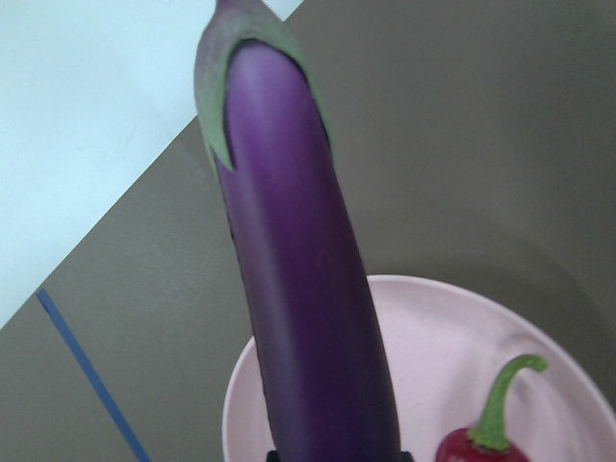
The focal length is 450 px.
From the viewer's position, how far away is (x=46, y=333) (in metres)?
0.340

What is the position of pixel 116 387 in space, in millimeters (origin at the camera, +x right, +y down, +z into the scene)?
(-133, 108, 312)

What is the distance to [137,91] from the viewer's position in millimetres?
301

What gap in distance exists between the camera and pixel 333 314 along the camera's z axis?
133mm

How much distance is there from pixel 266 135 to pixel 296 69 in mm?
34

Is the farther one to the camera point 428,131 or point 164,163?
point 164,163

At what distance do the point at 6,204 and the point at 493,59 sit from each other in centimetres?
36.4

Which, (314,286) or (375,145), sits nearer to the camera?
(314,286)

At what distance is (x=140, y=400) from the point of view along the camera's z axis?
0.303 metres

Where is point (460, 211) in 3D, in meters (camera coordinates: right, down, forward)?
(0.076, -0.011, 0.222)

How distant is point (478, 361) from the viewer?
0.714 feet

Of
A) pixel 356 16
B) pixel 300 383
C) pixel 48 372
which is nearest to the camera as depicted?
pixel 300 383

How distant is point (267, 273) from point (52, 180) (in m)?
0.282

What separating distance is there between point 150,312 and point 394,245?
0.168 m

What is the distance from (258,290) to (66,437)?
302 mm

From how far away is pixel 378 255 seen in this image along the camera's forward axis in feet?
0.785

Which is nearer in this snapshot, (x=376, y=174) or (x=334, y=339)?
(x=334, y=339)

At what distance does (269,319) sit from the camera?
0.420 feet

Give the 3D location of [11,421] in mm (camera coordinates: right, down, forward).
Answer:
(-245, 155, 366)

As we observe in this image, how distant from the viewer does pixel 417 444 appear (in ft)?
0.765

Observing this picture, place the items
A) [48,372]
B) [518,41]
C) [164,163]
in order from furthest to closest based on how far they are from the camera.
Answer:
[48,372] > [164,163] > [518,41]

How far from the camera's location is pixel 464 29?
0.213m
